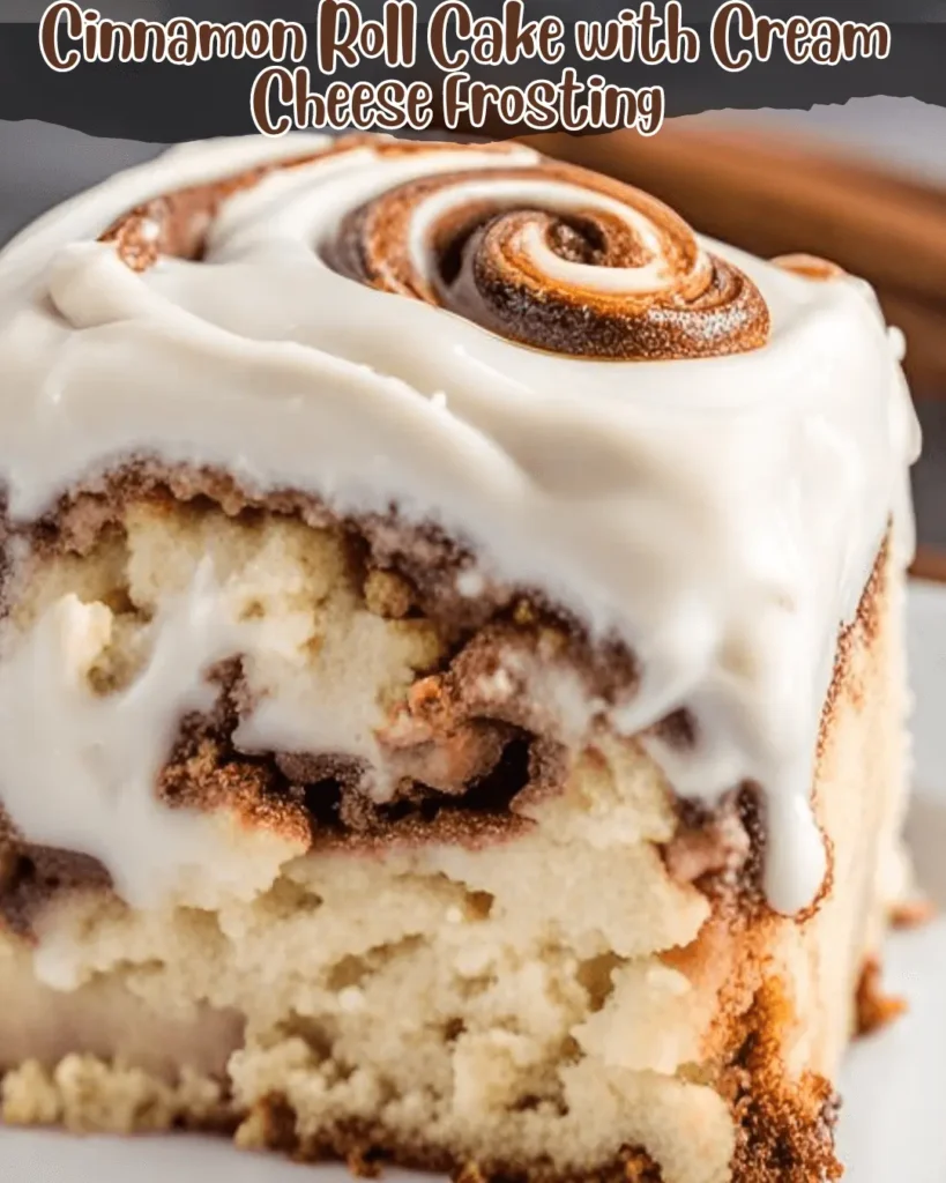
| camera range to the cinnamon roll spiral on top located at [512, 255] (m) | 0.20 |
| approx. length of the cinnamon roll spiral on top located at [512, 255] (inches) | 2 |
